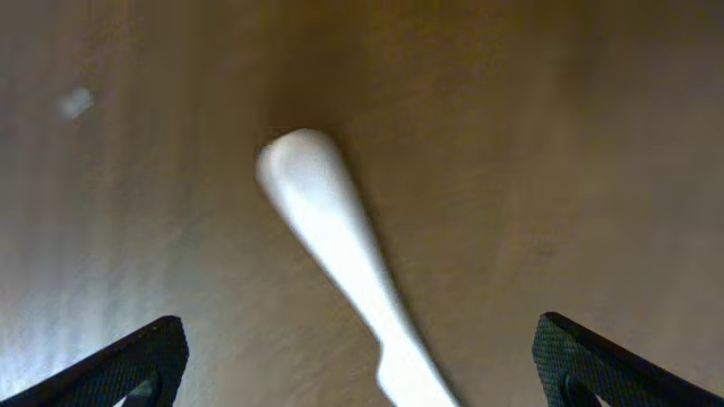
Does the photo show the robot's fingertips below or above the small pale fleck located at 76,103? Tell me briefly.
In the photo, the robot's fingertips are below the small pale fleck located at 76,103.
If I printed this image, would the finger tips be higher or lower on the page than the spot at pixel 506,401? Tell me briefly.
In the image, the finger tips appear higher than the spot at pixel 506,401.
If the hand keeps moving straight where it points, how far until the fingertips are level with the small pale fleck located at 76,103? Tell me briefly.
Roughly 3.7 cm ahead of the tips.
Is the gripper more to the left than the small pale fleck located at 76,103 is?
no
